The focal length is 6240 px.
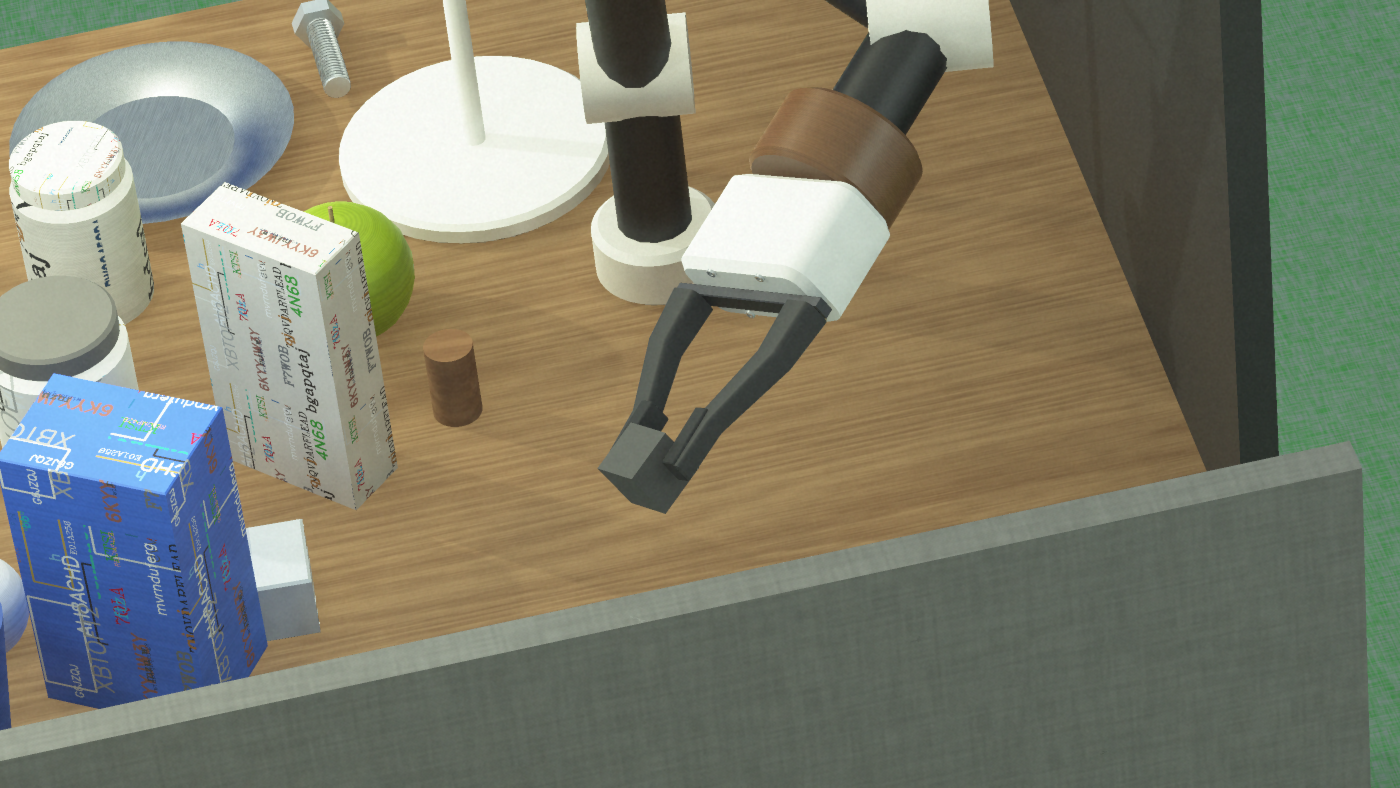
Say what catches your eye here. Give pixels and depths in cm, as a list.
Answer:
- plate (174,118): 350.2 cm
- bolt (323,43): 351.6 cm

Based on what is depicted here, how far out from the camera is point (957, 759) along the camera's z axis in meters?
2.990

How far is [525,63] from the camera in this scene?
349.4 centimetres

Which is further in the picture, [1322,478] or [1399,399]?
[1399,399]

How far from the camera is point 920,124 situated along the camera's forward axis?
344.4 cm

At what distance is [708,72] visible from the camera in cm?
349.6

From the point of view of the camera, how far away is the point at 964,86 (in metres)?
3.466

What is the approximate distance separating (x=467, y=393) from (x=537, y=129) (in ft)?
0.742

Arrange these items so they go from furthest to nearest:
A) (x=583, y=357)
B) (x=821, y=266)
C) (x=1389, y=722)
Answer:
(x=1389, y=722) → (x=583, y=357) → (x=821, y=266)

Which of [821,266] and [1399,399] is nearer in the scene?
[821,266]

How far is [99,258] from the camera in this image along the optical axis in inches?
131.26

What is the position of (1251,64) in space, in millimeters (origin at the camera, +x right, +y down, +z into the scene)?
(261, -156, 2951)

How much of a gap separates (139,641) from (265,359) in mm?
184

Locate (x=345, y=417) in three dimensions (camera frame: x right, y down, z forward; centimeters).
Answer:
(-18.2, 1.2, 321.0)

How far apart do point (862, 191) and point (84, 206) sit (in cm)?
56.7

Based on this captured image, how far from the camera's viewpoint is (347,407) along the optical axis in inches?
126.33

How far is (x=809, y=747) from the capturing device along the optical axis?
2.963m

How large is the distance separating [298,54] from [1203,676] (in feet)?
2.610
